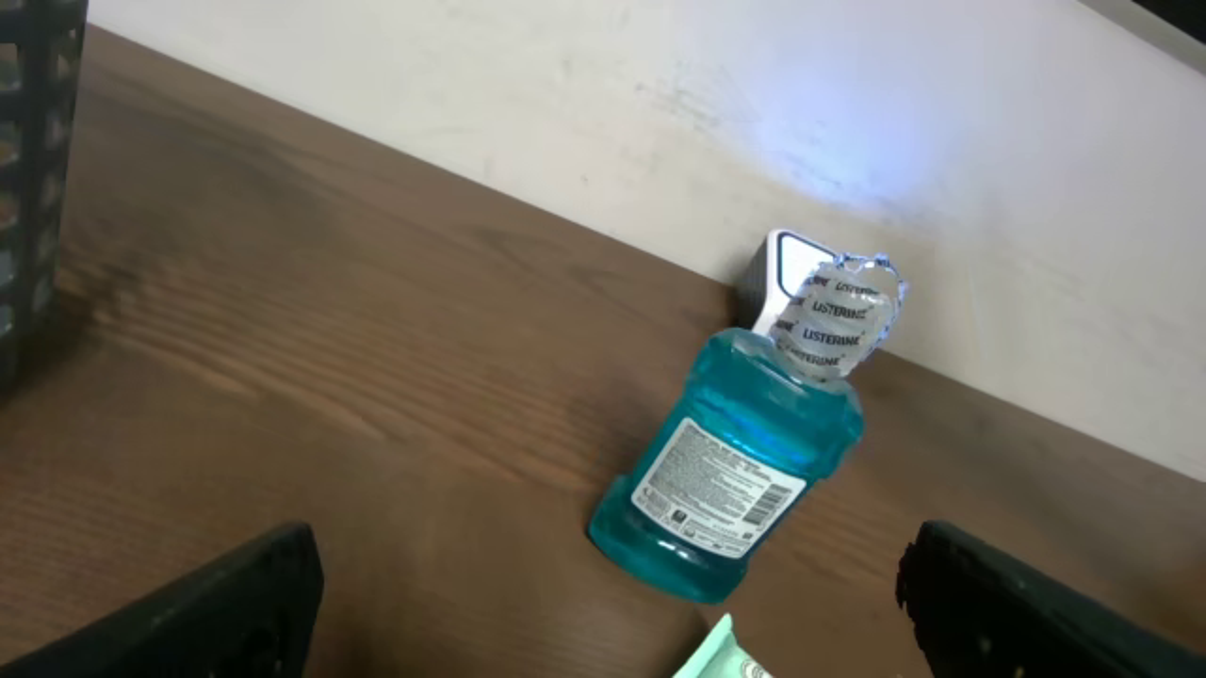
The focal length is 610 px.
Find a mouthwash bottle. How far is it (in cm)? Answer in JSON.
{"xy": [760, 432], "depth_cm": 24.3}
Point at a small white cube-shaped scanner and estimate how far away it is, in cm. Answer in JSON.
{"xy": [788, 257], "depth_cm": 54.1}
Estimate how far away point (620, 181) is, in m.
0.59
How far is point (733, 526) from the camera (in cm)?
26.6
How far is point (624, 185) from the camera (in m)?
0.60
